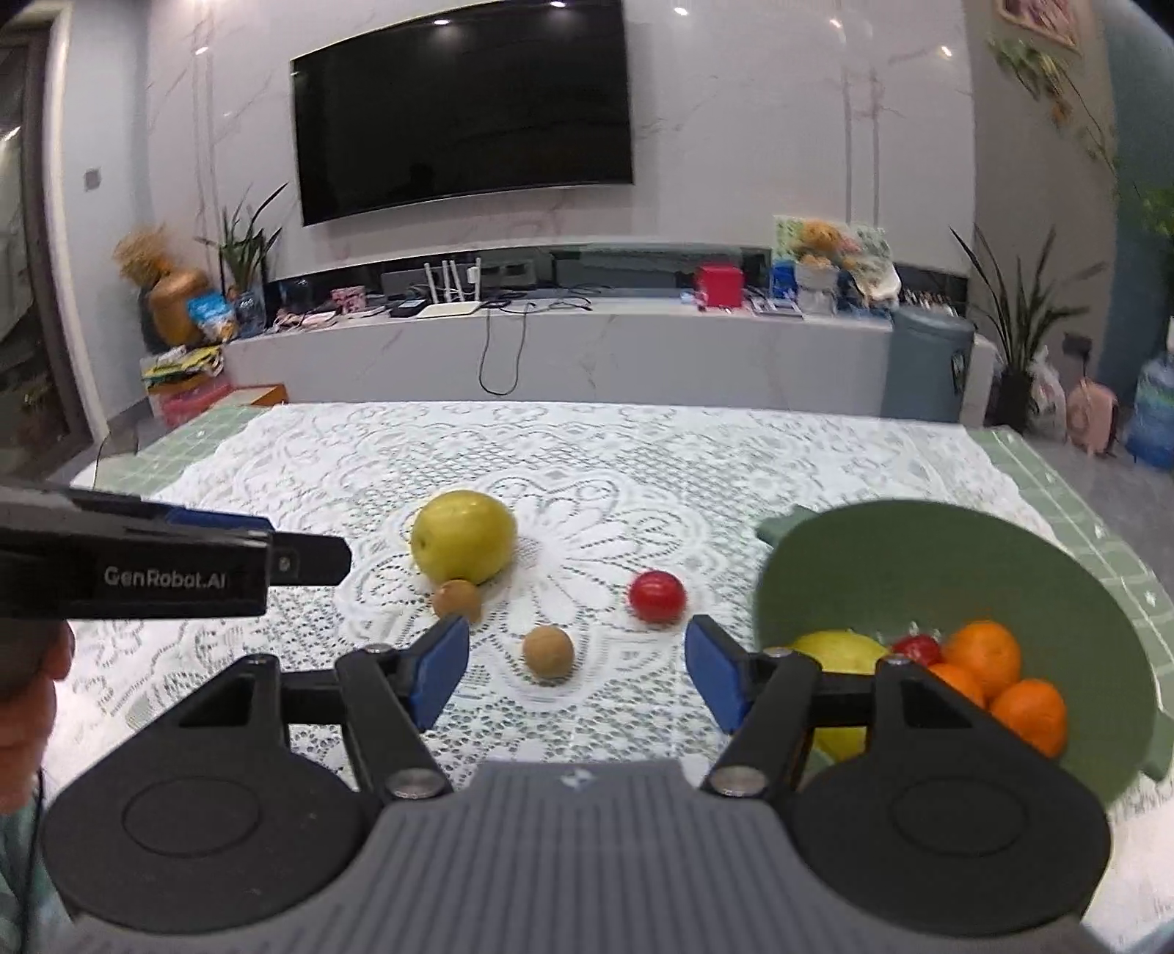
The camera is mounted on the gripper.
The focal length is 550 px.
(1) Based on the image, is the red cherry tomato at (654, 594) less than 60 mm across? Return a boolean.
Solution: True
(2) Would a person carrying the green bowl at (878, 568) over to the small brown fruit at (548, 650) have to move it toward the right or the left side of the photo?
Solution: Left
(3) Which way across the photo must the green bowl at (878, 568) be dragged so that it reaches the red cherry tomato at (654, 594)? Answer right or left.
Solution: Left
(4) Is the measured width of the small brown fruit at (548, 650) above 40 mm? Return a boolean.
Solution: False
